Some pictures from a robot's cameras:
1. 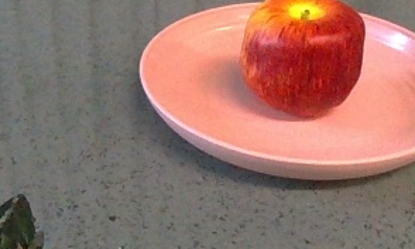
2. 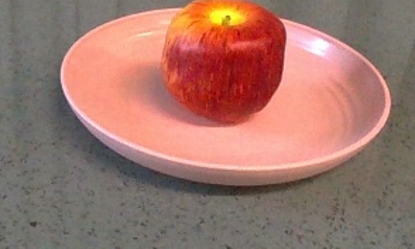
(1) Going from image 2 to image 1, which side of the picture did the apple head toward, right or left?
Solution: right
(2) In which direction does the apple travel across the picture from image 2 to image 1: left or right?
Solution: right
